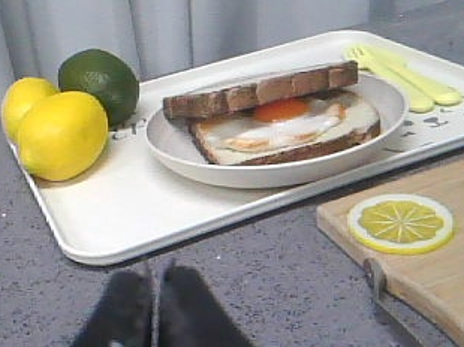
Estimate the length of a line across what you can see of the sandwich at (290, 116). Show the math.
Physical size ≈ 13.7 cm
Endpoints: (190, 133), (368, 103)
Size in the image = √((368 − 190)² + (133 − 103)²) = 181 px
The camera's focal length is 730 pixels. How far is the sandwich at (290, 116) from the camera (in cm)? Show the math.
Distance from the camera = focal length × physical size ÷ size in the image = 730 × 13.7 ÷ 181 = 55.3 cm
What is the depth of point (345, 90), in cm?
57.8
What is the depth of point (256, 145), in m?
0.515
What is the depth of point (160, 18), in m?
0.746
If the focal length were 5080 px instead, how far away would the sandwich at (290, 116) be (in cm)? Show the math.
Distance from the camera = focal length × physical size ÷ size in the image = 5080 × 13.7 ÷ 181 = 384.5 cm
